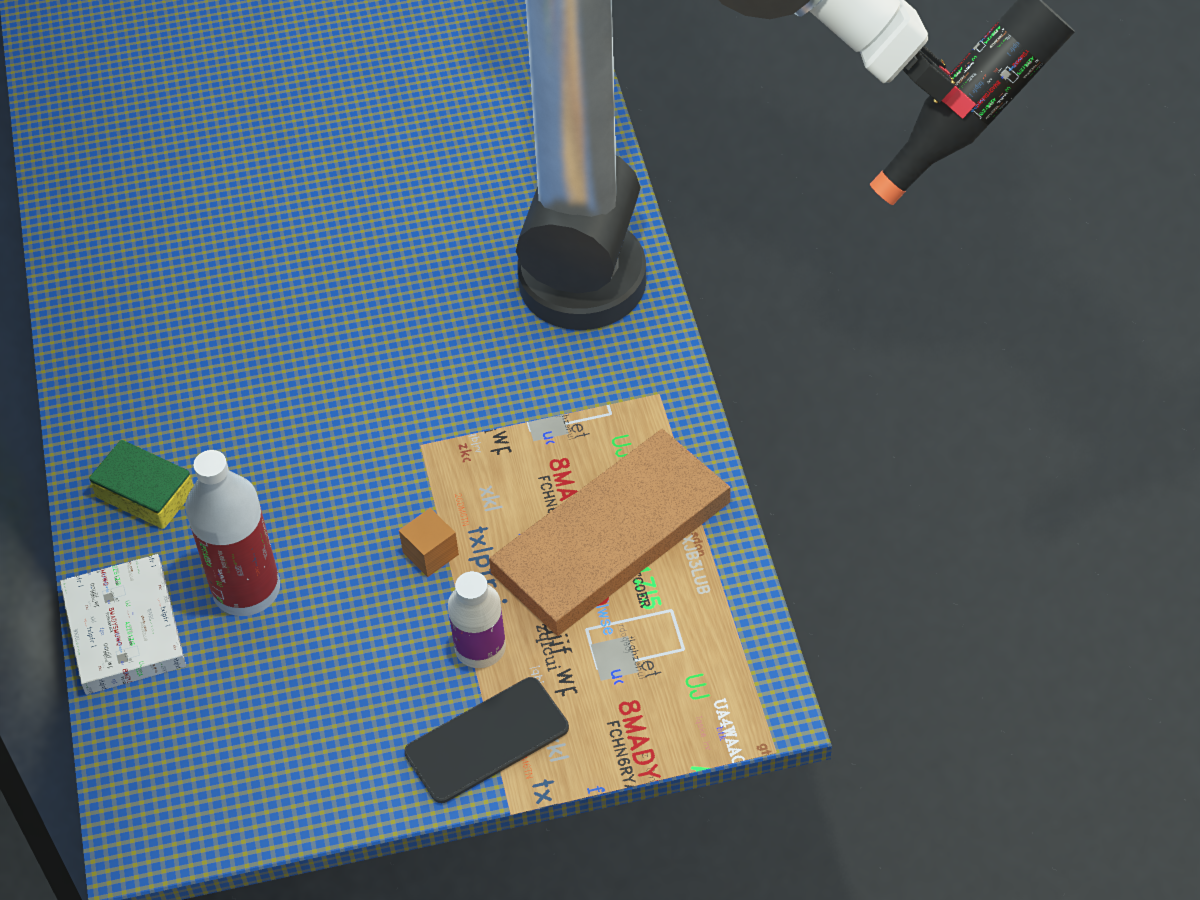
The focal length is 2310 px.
> Verify: the point at (x=363, y=28) has smaller depth from the camera than the block near (x=429, y=542).
no
> Along the viewing direction, how far away is the box near (x=122, y=624) (m)? Round it.
Roughly 2.3 meters from the viewpoint.
> What's the distance from my viewpoint to the point at (x=329, y=389) (m)? Round it.
Maybe 2.5 meters.
> Distance of the point at (x=147, y=261) from the lens (m)? Round it.
Roughly 2.6 meters from the viewpoint.
